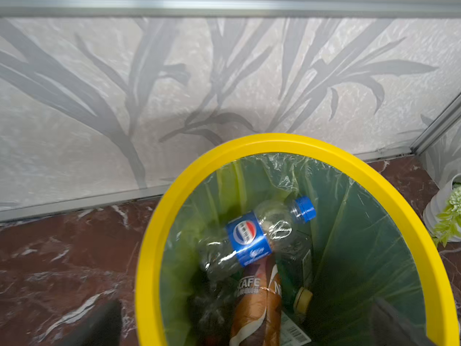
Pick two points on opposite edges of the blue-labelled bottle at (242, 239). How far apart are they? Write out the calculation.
Real span ≈ 15.6 cm
Edge pixels: (200, 257), (315, 210)
Span in pixels = √((315 − 200)² + (257 − 210)²) = 124 px
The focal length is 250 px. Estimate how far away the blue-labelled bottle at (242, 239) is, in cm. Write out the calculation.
Depth = focal length × real span / span in pixels = 250 × 15.6 / 124 = 31.5 cm
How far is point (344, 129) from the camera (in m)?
0.626
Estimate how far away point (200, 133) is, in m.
0.500
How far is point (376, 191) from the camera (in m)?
0.274
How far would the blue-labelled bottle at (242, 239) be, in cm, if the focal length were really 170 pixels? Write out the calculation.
Depth = focal length × real span / span in pixels = 170 × 15.6 / 124 = 21.4 cm
